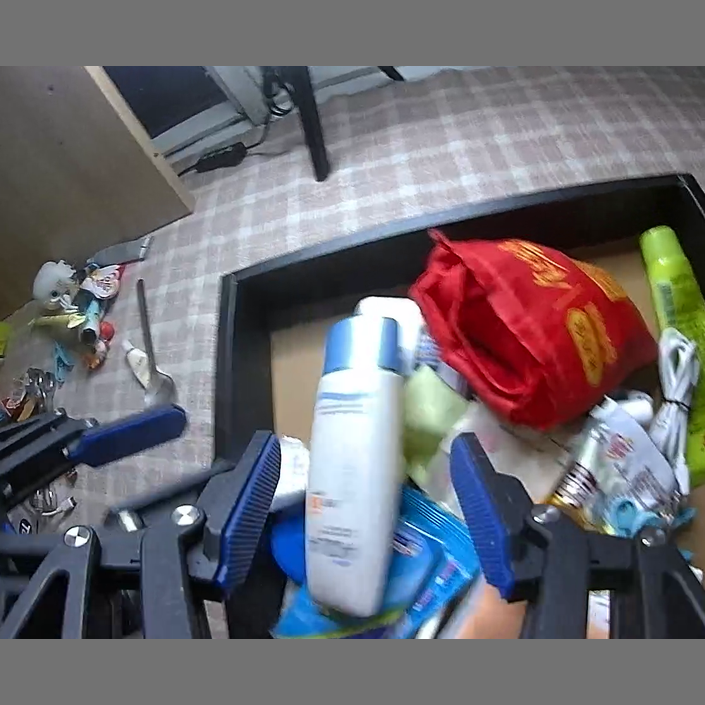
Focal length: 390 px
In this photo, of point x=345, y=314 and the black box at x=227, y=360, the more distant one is point x=345, y=314.
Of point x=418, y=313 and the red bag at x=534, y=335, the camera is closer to the red bag at x=534, y=335.
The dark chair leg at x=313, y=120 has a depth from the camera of 27.0 cm.
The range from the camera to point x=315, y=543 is 15.8 cm.
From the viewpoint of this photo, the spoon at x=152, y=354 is 31.1 cm away.
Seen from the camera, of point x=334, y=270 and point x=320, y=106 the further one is point x=320, y=106.
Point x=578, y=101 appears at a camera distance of 24.5 cm.
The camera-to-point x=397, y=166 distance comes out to 28.2 cm.
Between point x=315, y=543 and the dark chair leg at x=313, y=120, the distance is 29.2 cm.
